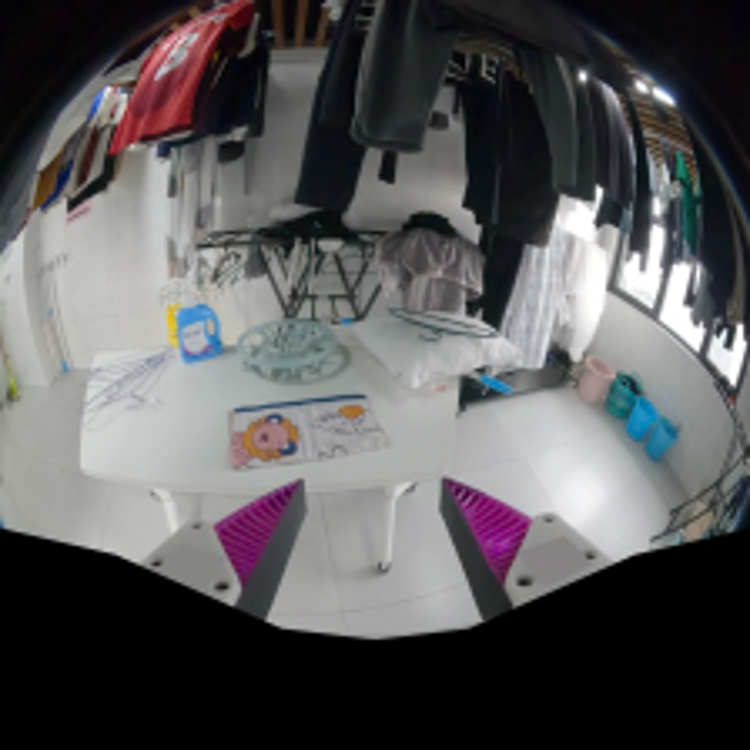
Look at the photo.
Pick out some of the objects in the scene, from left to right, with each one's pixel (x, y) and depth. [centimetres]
- blue detergent bottle: [199, 333], 81.7 cm
- black metal drying rack: [272, 249], 140.2 cm
- cartoon zipper pouch: [319, 430], 64.9 cm
- white pillow: [396, 343], 83.5 cm
- black pants: [503, 256], 146.6 cm
- pink bucket: [597, 376], 220.0 cm

